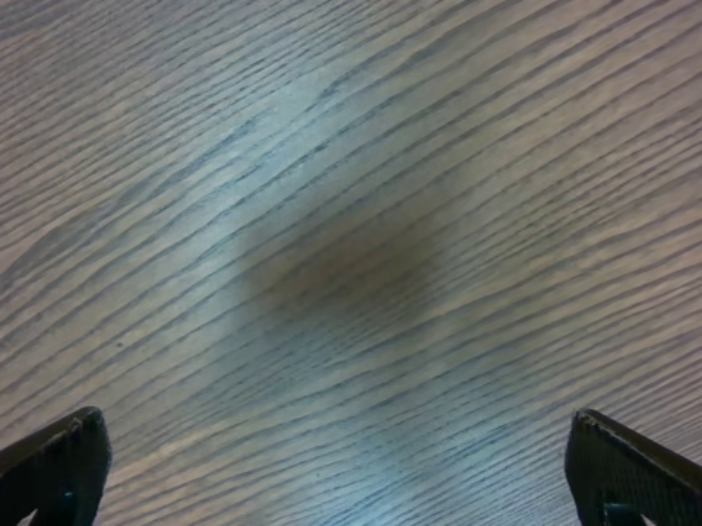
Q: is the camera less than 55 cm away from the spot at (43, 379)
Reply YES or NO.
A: YES.
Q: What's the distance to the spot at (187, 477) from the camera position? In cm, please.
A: 24.1
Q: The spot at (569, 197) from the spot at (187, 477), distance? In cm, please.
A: 23.5
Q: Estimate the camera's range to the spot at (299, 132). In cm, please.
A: 21.7
